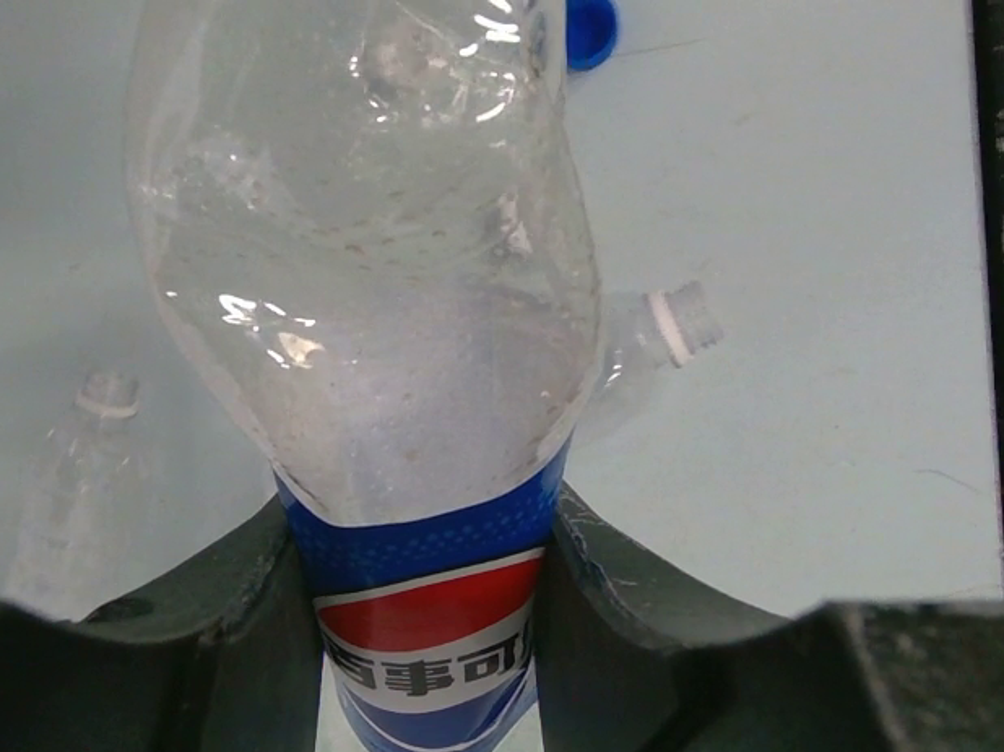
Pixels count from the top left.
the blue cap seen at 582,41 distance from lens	30.8 cm
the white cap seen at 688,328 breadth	2.3 cm
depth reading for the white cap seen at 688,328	27.8 cm
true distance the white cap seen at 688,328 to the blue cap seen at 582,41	13.8 cm
